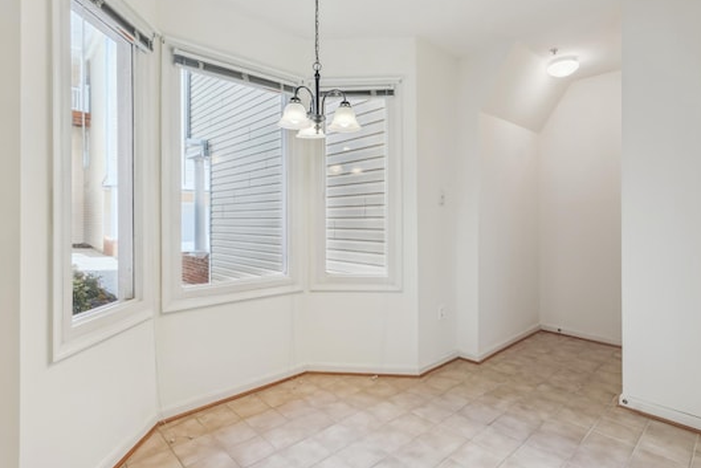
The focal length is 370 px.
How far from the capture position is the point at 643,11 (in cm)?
237

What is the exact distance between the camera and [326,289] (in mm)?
3042

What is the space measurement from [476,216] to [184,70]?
101 inches

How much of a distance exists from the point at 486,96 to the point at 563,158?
56.2 inches

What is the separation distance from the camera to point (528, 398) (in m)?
2.67

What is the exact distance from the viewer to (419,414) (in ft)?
8.05

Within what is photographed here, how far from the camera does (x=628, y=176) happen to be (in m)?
2.45

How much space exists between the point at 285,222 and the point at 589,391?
2.62 metres

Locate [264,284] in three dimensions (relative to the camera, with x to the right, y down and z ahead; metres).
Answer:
(-0.66, 0.38, 2.82)

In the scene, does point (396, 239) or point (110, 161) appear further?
point (396, 239)

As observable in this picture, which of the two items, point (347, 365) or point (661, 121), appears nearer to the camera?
point (661, 121)

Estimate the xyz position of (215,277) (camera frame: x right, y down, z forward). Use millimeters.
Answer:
(-973, 310, 2630)

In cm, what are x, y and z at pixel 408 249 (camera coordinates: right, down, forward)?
(48, 13, 302)

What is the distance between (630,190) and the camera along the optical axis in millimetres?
2450

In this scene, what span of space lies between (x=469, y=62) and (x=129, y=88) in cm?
272

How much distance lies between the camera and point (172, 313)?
7.69 feet

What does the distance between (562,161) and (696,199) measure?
1.88 meters

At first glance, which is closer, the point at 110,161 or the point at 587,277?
the point at 110,161

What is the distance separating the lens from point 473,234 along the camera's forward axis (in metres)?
3.30

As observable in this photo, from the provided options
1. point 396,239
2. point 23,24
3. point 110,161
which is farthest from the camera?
point 396,239

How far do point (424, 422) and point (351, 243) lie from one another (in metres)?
1.42

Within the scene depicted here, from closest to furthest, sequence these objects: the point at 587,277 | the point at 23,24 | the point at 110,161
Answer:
1. the point at 23,24
2. the point at 110,161
3. the point at 587,277

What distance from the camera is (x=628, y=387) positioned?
8.22 feet
